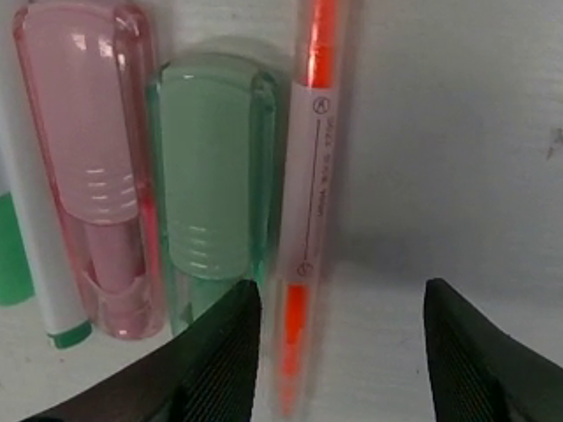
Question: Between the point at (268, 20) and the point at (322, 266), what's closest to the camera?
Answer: The point at (268, 20).

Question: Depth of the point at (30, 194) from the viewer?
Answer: Roughly 17.0 cm.

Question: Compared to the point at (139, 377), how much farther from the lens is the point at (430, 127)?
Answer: Roughly 5.0 cm.

